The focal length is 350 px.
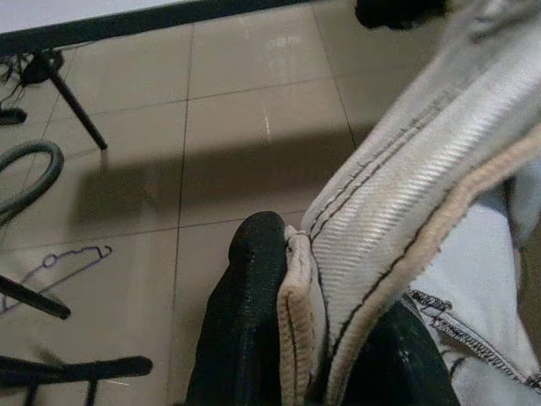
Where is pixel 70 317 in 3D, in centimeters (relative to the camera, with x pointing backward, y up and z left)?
(-85.3, -28.4, 51.1)

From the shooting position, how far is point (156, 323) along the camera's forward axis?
84.4 centimetres

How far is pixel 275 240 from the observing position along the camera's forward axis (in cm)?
7.3

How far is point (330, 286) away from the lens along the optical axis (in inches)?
2.45

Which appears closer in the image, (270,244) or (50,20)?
(270,244)

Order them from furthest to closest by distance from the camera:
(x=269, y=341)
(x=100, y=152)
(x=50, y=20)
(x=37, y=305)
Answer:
(x=100, y=152), (x=37, y=305), (x=50, y=20), (x=269, y=341)

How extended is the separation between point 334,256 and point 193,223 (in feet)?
2.999

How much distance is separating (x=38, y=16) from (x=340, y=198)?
0.309 meters

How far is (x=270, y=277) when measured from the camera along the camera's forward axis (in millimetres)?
63

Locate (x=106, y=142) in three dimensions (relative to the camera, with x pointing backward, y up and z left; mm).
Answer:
(-1140, 205, 563)

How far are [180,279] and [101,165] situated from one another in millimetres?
490

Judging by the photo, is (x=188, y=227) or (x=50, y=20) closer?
(x=50, y=20)

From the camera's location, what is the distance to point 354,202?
67 millimetres

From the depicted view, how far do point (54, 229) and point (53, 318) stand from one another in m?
0.257

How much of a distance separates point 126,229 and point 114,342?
11.70 inches

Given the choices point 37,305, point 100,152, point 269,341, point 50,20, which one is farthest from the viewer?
point 100,152

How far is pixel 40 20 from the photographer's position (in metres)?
0.258

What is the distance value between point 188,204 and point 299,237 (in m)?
0.938

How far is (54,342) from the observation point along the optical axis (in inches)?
32.66

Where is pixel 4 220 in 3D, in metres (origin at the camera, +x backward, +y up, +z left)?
(-1.013, -0.048, 0.804)

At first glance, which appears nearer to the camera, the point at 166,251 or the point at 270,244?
the point at 270,244

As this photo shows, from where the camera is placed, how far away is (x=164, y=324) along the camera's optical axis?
843 millimetres

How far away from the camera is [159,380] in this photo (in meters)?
0.792
